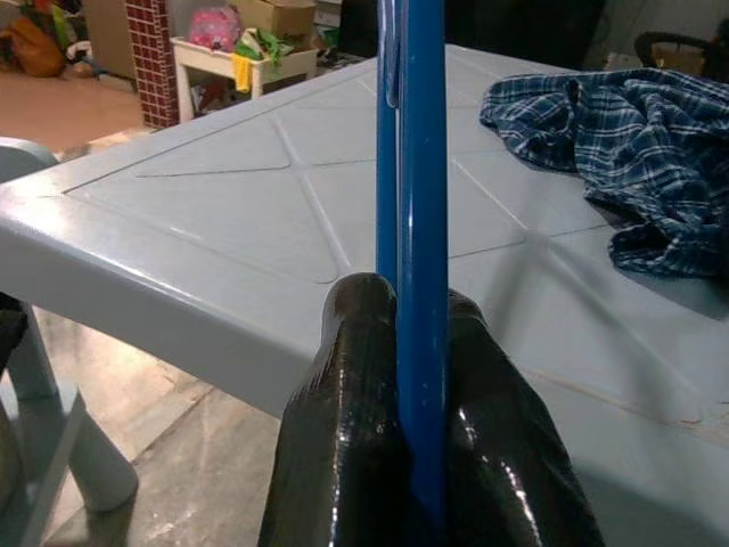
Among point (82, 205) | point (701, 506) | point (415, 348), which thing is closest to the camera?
point (415, 348)

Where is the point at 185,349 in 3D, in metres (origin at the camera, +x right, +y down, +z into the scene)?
(-0.072, 0.029, 0.180)

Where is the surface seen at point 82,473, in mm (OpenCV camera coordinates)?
(-470, 324, 750)

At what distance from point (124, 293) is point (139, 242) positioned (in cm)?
2.6

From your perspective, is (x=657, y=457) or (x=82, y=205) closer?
(x=657, y=457)

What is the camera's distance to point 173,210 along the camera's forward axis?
219 millimetres

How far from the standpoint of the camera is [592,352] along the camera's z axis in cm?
18.9

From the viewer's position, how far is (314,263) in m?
0.204

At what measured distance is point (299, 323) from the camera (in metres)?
0.172

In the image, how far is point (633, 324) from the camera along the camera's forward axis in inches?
8.31

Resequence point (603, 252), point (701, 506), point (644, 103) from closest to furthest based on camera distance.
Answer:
point (701, 506), point (603, 252), point (644, 103)

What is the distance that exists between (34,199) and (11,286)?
0.040 m

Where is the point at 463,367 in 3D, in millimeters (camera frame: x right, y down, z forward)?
(13, 13, 66)

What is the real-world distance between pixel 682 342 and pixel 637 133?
0.525 ft

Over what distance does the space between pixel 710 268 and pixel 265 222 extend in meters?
0.229

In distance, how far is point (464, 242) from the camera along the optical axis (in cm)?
24.3

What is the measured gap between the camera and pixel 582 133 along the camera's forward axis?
0.342 m

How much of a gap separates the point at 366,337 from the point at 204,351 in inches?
4.94

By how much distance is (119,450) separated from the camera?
80.7cm

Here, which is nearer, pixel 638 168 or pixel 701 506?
pixel 701 506

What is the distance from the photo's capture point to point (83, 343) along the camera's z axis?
1.047 m

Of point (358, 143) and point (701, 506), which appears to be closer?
point (701, 506)

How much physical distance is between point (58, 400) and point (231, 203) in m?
0.600
